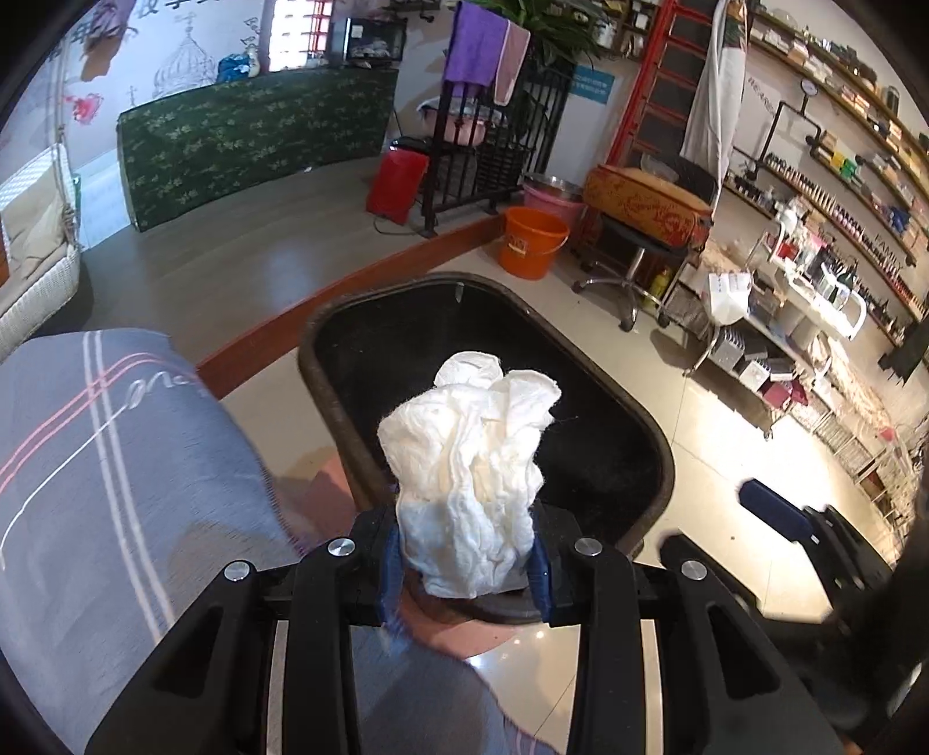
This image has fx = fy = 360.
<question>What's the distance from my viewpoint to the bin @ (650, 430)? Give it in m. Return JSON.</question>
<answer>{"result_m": 0.242}</answer>
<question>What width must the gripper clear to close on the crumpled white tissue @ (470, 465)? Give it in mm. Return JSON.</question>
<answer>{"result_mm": 43}</answer>
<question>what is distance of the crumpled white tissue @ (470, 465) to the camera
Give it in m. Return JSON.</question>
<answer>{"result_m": 0.090}</answer>
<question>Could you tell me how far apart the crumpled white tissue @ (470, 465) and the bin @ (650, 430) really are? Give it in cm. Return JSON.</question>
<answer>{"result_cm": 20.4}</answer>
